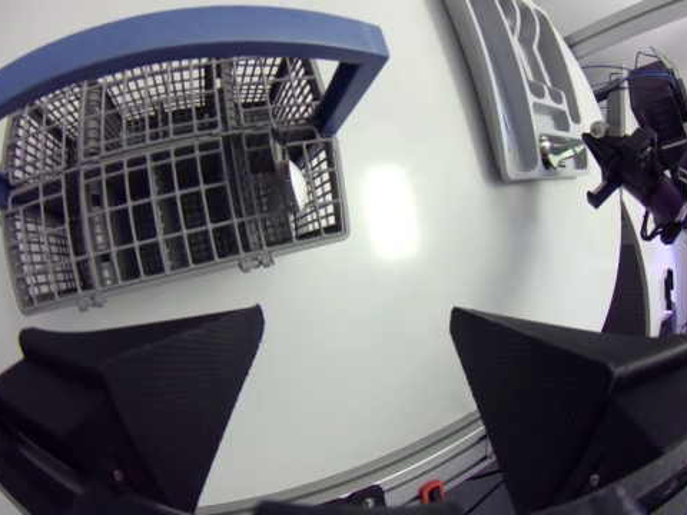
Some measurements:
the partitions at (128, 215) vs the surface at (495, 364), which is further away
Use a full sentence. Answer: Out of the partitions at (128, 215) and the surface at (495, 364), the one further from the camera is the partitions at (128, 215).
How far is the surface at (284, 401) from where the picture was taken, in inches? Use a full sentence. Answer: The range from the camera to the surface at (284, 401) is 11.6 in.
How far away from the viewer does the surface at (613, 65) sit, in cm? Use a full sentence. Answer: In camera coordinates, the surface at (613, 65) has a depth of 80.9 cm.
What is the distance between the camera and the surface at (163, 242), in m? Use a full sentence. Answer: From where the picture was taken, the surface at (163, 242) is about 0.154 m away.
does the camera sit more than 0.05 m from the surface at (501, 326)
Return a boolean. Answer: true
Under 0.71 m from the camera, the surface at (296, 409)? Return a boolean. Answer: true
